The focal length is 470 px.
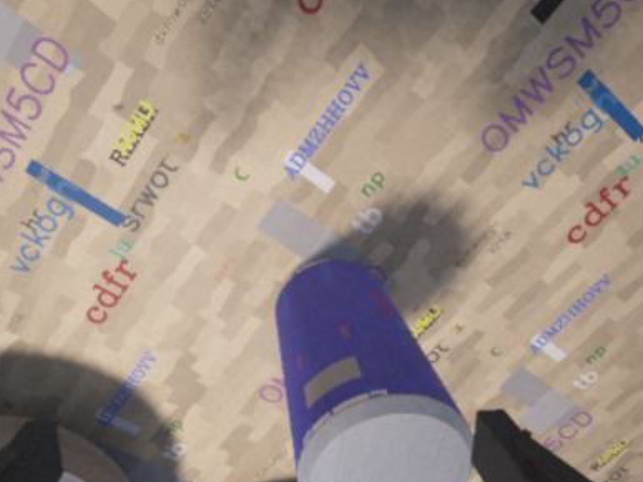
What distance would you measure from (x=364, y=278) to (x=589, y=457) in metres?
0.25

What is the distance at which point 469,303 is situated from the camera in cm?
29.3

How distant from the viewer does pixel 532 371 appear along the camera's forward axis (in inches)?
12.66

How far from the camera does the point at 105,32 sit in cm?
20.6

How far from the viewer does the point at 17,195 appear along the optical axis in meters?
0.23

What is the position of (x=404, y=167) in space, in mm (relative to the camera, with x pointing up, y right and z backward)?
(39, 43, -254)

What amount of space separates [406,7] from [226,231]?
140mm

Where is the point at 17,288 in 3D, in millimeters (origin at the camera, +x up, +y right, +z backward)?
(-26, -167, -243)

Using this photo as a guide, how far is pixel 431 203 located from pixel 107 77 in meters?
0.18

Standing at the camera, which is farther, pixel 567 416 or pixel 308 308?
pixel 567 416

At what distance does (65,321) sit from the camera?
0.834 ft

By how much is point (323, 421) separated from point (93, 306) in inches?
6.38

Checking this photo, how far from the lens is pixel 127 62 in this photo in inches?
8.36

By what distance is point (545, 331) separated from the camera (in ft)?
1.02

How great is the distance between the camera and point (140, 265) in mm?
249

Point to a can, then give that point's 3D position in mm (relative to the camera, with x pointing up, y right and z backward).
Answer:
(366, 404), at (-55, 15, -157)
